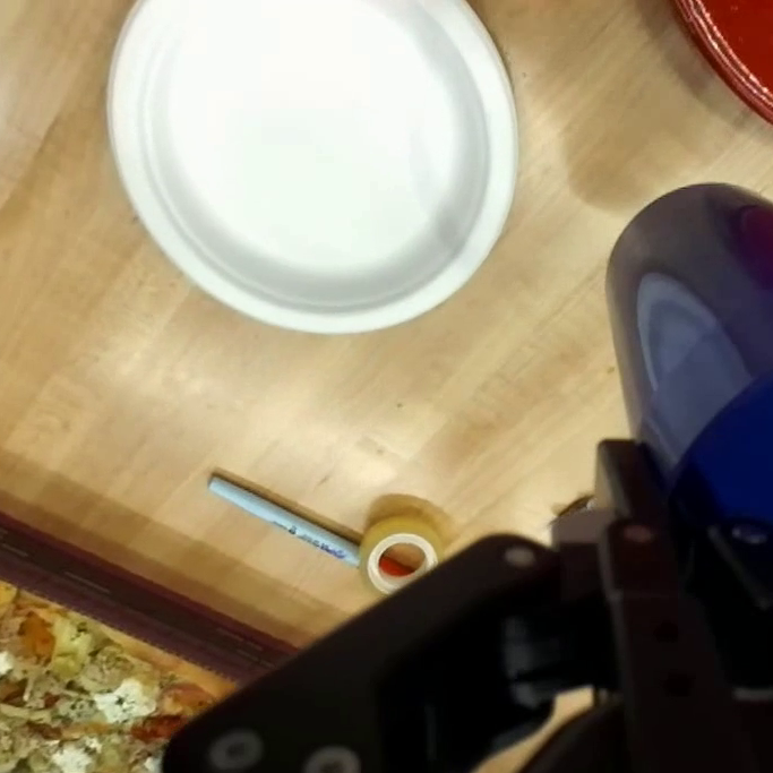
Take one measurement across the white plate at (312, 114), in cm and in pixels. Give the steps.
Real span ≈ 15.2 cm
Edges: (118, 166), (516, 166)
Span in pixels = 516 - 118 = 398 px
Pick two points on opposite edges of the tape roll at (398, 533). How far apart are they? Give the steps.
Real span ≈ 4.3 cm
Edges: (362, 570), (433, 528)
Span in pixels = sqrt((433 - 362)^2 + (570 - 528)^2) = 82 px
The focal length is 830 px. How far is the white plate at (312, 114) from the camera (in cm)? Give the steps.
Distance from the camera = focal length * real span / span in pixels = 830 * 15.2 / 398 = 31.7 cm
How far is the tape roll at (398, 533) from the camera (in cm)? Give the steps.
Distance from the camera = focal length * real span / span in pixels = 830 * 4.3 / 82 = 43.5 cm
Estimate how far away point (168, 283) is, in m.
0.366
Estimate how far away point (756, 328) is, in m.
0.150
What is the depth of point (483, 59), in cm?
30.1
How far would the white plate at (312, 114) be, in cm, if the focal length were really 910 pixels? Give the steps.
Distance from the camera = focal length * real span / span in pixels = 910 * 15.2 / 398 = 34.8 cm
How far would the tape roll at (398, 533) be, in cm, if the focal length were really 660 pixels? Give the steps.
Distance from the camera = focal length * real span / span in pixels = 660 * 4.3 / 82 = 34.6 cm
